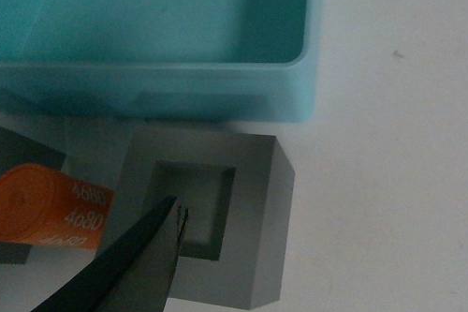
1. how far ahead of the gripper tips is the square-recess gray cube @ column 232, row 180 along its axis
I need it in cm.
About 8.7 cm.
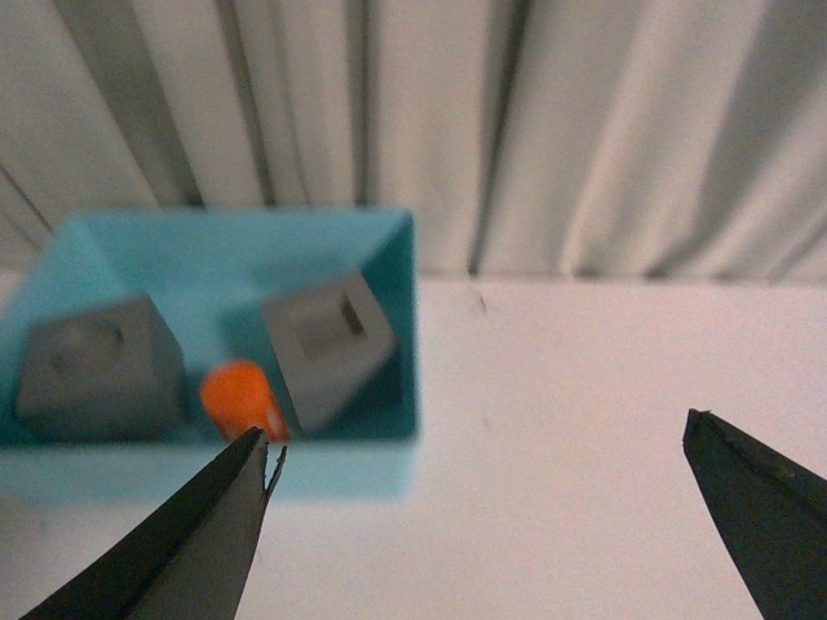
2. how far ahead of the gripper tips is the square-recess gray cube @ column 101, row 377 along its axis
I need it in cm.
About 22.2 cm.
